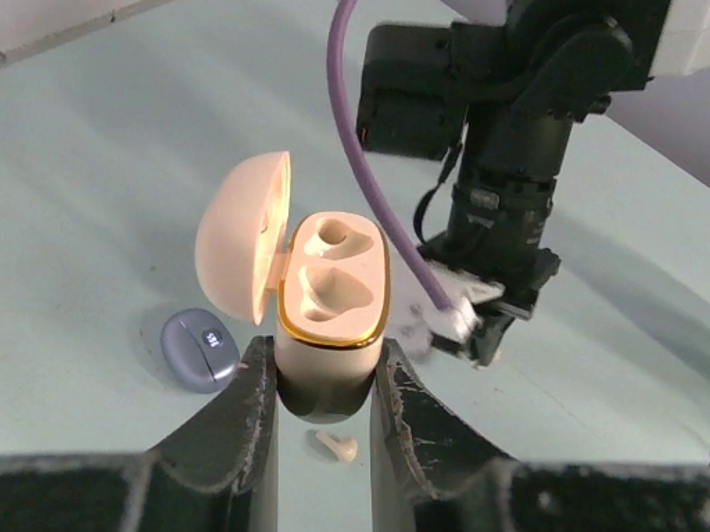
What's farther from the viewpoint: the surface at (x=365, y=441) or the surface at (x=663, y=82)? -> surface at (x=663, y=82)
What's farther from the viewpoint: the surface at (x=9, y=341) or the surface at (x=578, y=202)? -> surface at (x=578, y=202)
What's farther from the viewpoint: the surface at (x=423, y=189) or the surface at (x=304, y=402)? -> surface at (x=423, y=189)
